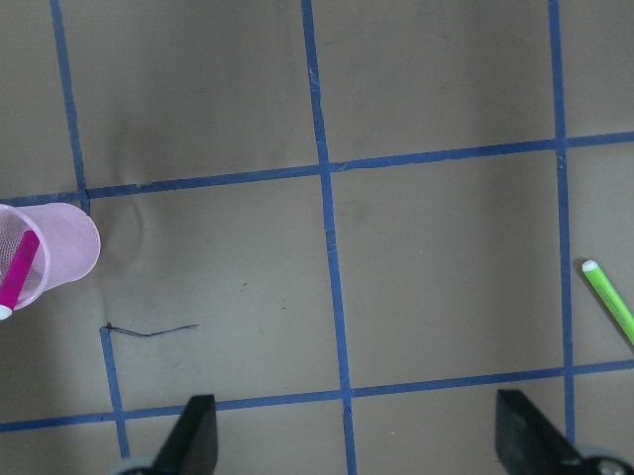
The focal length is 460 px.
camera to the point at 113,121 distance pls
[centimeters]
About 45.7cm
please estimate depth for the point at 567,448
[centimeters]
About 11.1cm
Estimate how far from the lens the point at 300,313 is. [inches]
About 18.9in
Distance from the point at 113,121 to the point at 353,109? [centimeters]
About 23.8cm
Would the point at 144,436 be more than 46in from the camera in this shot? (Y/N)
N
